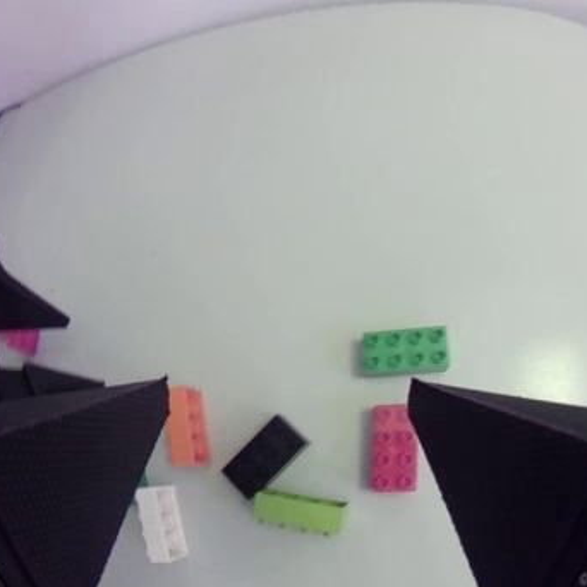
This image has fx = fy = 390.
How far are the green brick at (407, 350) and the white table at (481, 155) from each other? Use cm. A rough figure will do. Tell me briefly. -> Close to 22 centimetres.
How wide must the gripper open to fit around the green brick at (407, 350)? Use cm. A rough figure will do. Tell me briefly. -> roughly 3 centimetres
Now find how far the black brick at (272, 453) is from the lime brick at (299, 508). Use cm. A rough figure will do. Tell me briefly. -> approx 5 centimetres
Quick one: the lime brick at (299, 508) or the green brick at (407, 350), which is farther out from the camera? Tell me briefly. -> The green brick, by depth.
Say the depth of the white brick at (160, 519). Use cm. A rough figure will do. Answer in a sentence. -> It's about 25 centimetres away.
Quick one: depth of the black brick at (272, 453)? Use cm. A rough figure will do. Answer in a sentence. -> The black brick at (272, 453) sits about 26 centimetres away.
